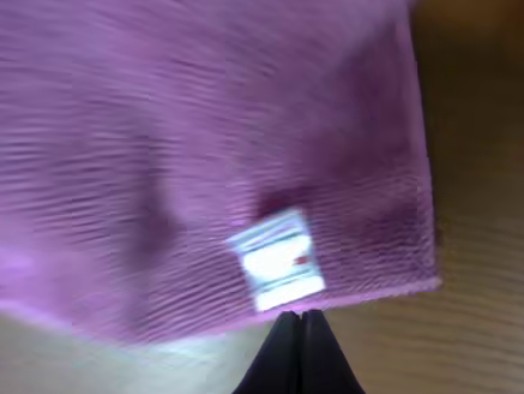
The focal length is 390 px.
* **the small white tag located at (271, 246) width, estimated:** 2.2 centimeters.
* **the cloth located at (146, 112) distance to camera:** 11.1 centimeters.
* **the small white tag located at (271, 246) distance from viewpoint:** 12.0 centimeters.
